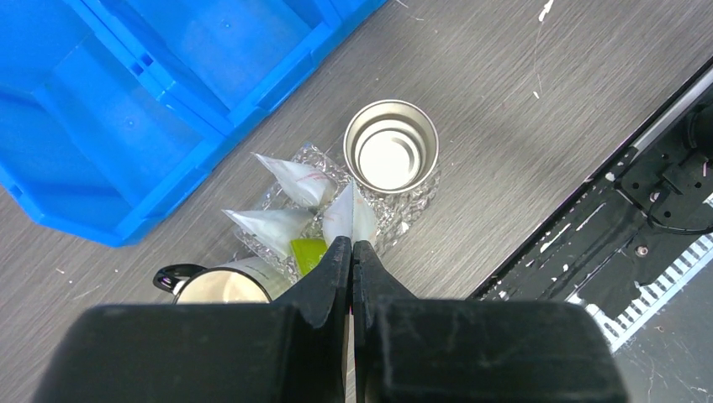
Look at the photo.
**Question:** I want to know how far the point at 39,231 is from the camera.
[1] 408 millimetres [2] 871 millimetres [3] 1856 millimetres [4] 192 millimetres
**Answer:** [1]

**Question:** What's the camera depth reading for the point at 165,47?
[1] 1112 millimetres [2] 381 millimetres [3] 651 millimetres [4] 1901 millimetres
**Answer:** [2]

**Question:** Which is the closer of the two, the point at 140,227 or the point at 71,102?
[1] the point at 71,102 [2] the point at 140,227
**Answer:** [2]

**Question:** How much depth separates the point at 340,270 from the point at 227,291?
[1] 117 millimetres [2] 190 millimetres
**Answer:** [2]

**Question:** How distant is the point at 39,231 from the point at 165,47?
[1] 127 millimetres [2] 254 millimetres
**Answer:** [2]

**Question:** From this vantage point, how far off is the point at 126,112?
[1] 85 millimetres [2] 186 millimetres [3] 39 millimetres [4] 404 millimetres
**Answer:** [4]

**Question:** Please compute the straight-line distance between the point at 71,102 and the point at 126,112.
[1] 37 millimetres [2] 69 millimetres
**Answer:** [2]

